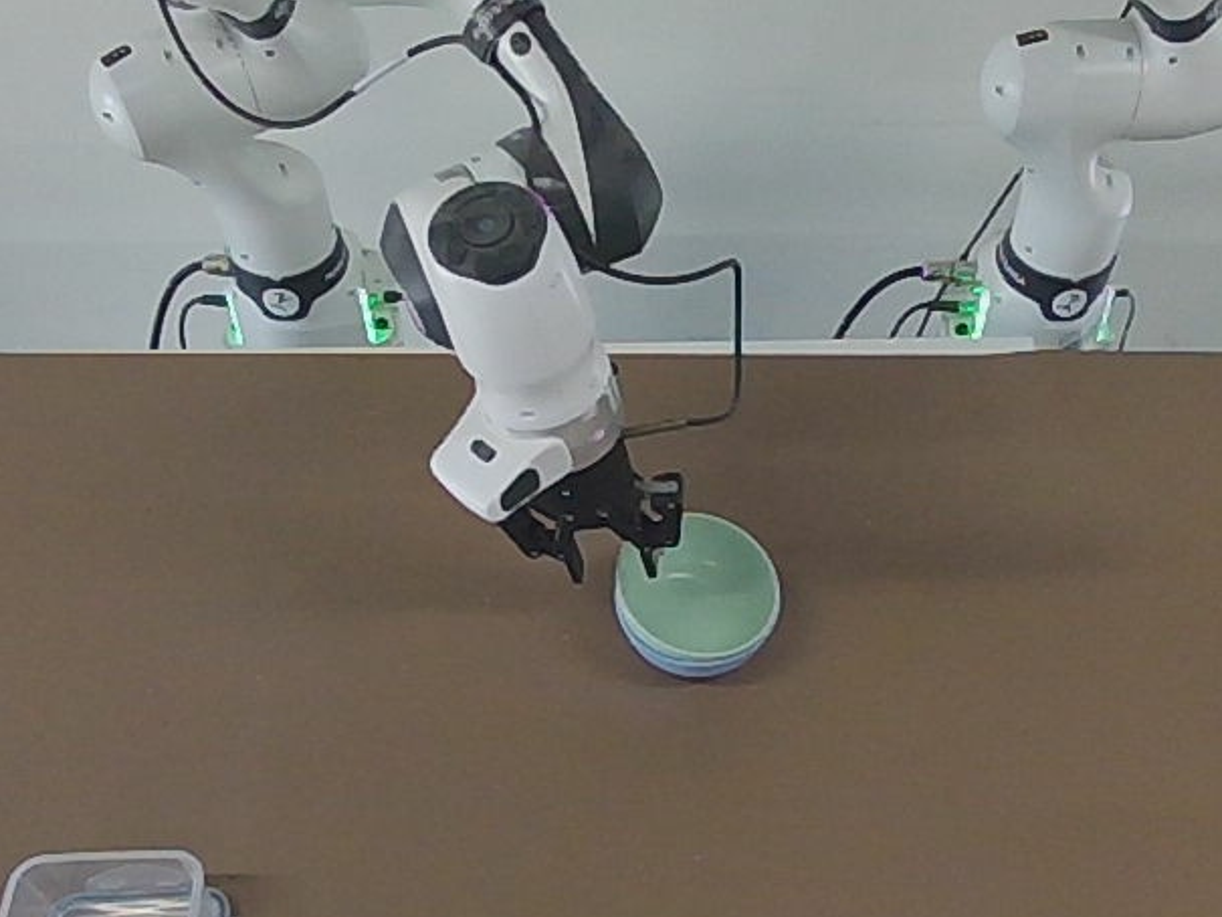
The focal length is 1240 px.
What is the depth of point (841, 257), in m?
1.946
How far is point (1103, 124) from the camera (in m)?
1.139
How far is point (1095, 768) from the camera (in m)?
0.988
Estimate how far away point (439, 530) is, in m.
1.113
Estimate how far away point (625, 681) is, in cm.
102.4
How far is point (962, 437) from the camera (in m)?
1.193
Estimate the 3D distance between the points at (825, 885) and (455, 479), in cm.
40.7
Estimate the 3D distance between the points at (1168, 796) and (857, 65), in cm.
113.6
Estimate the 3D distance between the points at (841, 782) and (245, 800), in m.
0.463
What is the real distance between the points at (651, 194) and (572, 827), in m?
0.465
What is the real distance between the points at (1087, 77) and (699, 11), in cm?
67.5
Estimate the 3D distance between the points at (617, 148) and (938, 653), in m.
0.500
